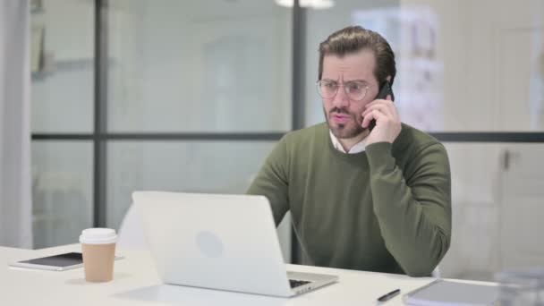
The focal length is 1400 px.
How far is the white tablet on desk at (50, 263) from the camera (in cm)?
314.2
